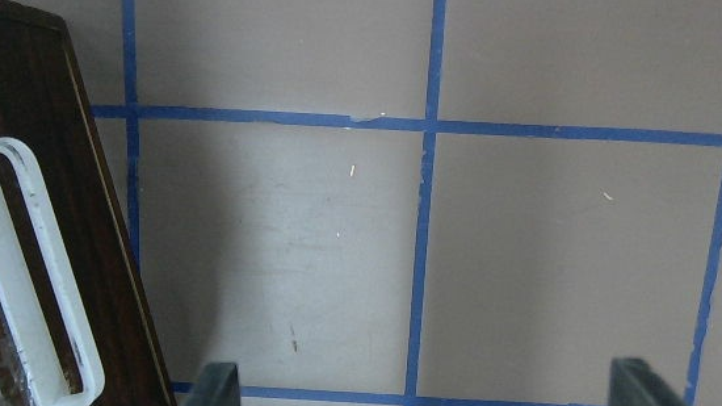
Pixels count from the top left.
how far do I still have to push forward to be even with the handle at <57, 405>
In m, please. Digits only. 0.178
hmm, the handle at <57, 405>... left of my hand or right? left
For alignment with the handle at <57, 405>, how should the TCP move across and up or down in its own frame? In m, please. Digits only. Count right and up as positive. (-0.204, -0.106)
